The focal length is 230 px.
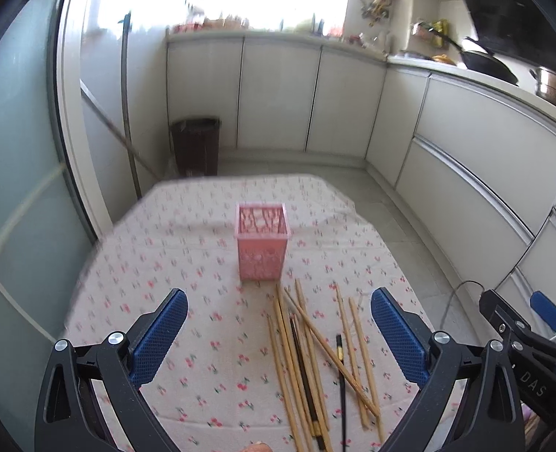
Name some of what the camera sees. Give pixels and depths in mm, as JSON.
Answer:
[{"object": "chopsticks", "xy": [310, 359], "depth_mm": 264}]

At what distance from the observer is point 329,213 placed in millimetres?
510

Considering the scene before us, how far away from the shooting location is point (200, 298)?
320 millimetres

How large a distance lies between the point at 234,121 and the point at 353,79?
0.697 metres

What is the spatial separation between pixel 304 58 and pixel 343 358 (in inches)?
48.55

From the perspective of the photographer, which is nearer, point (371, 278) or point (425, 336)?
point (425, 336)

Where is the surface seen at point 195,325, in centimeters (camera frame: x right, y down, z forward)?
(-11.7, 14.0, 28.4)

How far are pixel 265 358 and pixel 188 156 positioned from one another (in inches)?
36.47

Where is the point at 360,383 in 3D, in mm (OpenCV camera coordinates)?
(108, 205, 230)

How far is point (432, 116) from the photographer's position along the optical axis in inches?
28.09

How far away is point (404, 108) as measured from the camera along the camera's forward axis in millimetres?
887

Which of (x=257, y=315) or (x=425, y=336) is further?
(x=257, y=315)

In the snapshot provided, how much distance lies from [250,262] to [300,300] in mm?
98

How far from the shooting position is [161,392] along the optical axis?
0.197 m

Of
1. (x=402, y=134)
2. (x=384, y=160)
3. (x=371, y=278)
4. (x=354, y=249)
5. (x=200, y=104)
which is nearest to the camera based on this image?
(x=371, y=278)

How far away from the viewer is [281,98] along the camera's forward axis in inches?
41.99

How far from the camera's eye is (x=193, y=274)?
35.4 centimetres

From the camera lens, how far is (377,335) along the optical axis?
293mm
